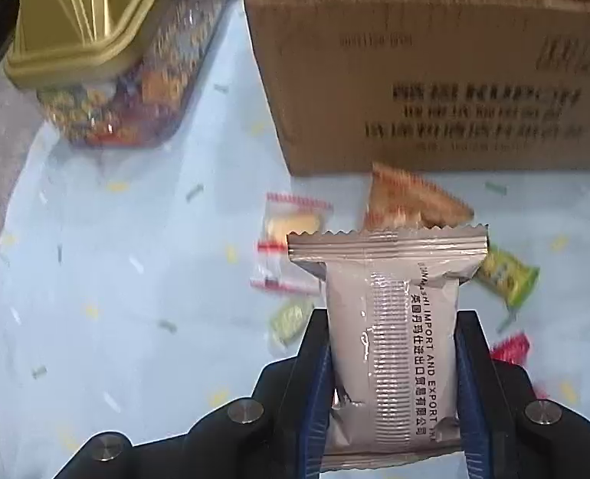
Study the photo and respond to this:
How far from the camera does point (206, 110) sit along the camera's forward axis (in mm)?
360

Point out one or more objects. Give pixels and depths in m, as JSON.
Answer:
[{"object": "open cardboard box", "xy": [476, 82], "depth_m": 0.213}, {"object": "gold-lidded candy jar", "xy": [106, 14], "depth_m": 0.263}, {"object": "beige snack packet", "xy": [388, 336], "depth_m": 0.101}]

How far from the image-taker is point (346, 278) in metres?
0.11

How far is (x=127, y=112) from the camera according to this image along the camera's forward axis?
32.3cm

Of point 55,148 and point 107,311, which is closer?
point 107,311

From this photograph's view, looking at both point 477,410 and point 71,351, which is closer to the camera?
point 477,410

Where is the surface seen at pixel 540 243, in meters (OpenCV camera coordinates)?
(0.155, 0.004, 0.271)

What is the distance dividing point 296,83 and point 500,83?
0.10 m

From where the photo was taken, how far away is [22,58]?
0.918 feet

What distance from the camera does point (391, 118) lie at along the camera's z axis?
0.818ft

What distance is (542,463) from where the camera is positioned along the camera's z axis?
0.06m

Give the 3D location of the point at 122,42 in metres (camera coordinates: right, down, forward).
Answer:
(-0.115, -0.120, 0.268)

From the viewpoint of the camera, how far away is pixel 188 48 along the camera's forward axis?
0.35 meters

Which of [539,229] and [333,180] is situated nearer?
[539,229]

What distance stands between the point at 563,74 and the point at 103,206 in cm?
31.9

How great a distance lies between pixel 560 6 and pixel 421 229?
13.4 centimetres

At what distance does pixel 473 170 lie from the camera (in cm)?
29.4

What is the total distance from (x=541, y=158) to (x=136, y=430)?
31.2cm
